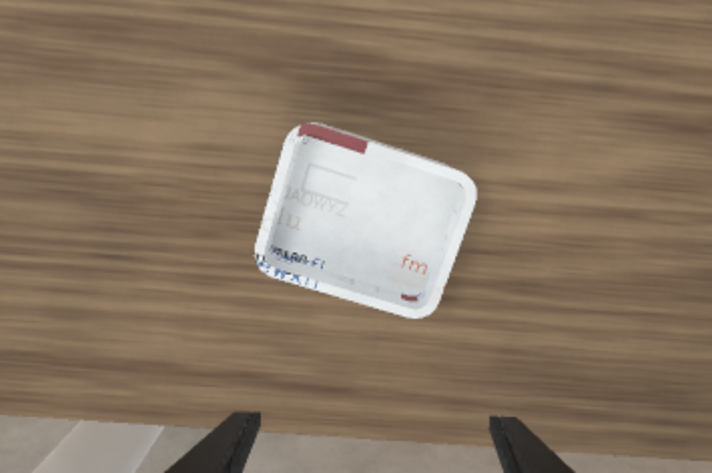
gap fingertips the tray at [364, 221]	16.7 centimeters
the point at [349, 159] relative to gripper	Left: 1.6 centimeters; up: 6.5 centimeters; forward: 16.3 centimeters
the point at [287, 49] forward separation from the jaw tips along the approach axis	16.5 centimeters
sideways and up-down end effector shift to the point at [287, 49]	Left: 5.0 centimeters; up: 12.6 centimeters
